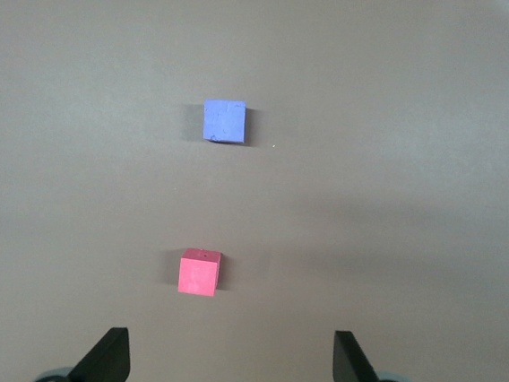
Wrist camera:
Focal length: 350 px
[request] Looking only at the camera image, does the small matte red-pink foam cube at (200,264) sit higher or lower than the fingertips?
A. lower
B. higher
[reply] B
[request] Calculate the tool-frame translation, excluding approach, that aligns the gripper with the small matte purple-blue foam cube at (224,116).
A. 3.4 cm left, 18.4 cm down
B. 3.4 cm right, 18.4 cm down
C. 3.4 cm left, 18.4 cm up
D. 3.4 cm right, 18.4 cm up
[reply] C
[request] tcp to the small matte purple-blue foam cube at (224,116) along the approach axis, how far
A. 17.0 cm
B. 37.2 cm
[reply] B
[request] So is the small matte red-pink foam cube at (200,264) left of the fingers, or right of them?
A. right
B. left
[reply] B
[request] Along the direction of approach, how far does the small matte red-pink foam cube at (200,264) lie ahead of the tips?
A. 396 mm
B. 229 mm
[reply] A
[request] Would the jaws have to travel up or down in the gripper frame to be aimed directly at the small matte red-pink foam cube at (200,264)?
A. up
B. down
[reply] B
